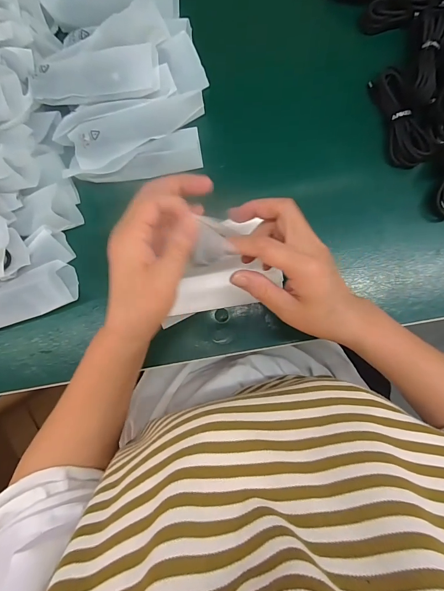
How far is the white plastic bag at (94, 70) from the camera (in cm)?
36.5
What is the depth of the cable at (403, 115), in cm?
36.7
